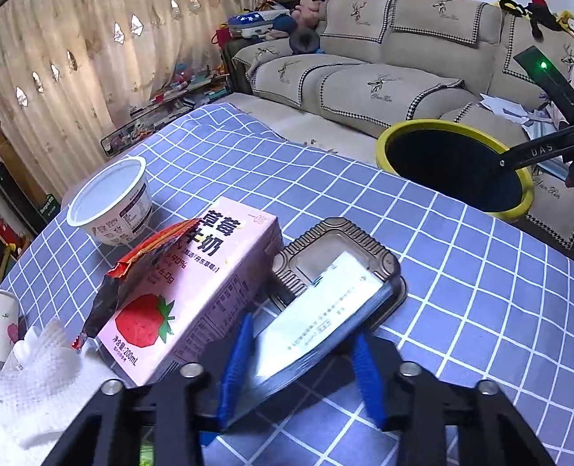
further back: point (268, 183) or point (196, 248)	point (268, 183)
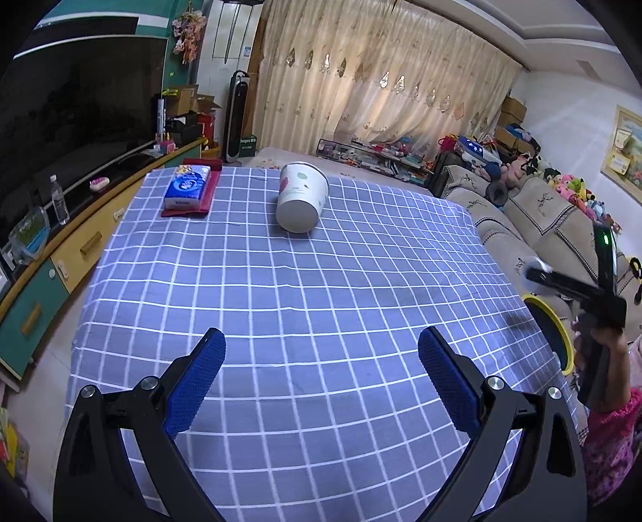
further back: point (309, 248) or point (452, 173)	point (452, 173)
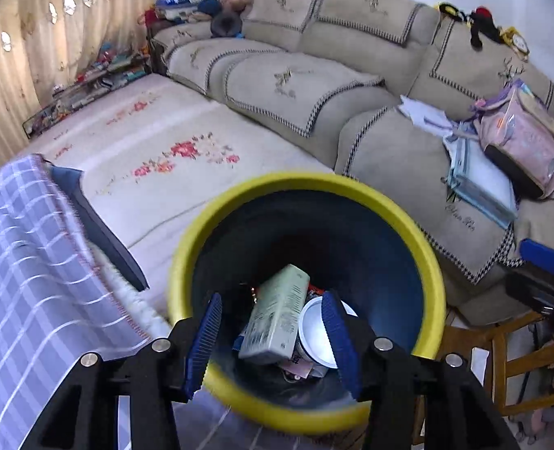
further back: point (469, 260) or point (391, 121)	point (391, 121)
